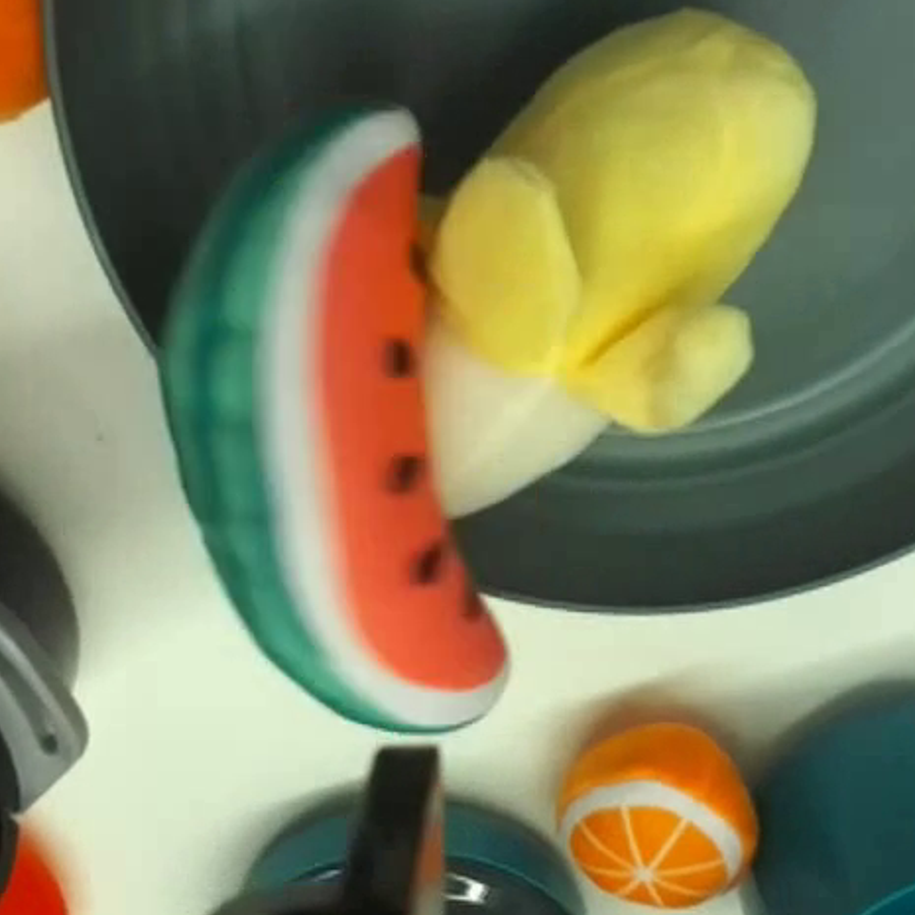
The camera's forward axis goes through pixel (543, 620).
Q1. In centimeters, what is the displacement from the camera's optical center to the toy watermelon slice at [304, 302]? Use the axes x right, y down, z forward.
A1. [-4.0, -5.3, 24.2]

